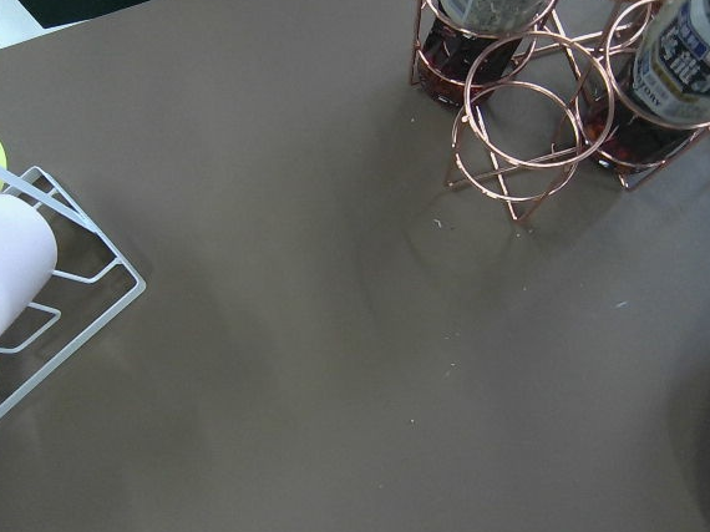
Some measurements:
In this picture, how far from the camera is the spot at (591, 303)?
Answer: 16.7 inches
which one closer to camera, the spot at (488, 42) or the spot at (681, 243)?
Answer: the spot at (488, 42)
What is the Euclidean distance between the spot at (10, 268) and the spot at (591, 303)?
Answer: 14.7 inches
For this image, determine the depth of the spot at (10, 268).
Answer: 12.0 inches
